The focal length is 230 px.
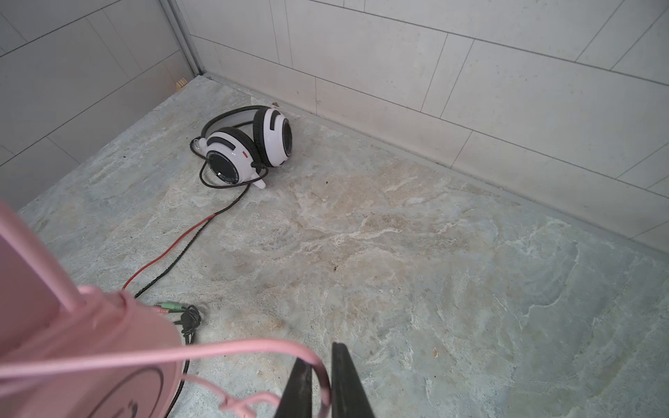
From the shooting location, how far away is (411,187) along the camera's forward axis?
45.4cm

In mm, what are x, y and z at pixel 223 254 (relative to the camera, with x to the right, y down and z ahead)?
(-170, 47, 402)

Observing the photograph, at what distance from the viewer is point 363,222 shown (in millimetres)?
422

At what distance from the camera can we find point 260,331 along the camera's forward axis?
344 millimetres

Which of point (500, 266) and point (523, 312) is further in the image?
point (500, 266)

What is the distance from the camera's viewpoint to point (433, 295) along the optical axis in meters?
0.359

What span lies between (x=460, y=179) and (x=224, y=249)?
0.461 m

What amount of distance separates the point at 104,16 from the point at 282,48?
0.378m

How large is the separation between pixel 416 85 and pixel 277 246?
0.364 metres

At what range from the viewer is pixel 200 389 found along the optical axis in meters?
0.313

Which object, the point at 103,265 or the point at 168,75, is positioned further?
the point at 168,75

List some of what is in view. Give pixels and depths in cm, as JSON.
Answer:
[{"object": "white-and-black headset", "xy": [249, 145], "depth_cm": 40.5}]

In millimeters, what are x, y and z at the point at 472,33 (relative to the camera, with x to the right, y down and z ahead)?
(211, -252, 331)

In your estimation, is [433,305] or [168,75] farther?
[168,75]

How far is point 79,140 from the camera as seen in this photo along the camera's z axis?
543mm

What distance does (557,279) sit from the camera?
0.365 meters

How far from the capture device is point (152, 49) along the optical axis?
59.0 cm

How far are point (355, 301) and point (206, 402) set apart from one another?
0.768ft
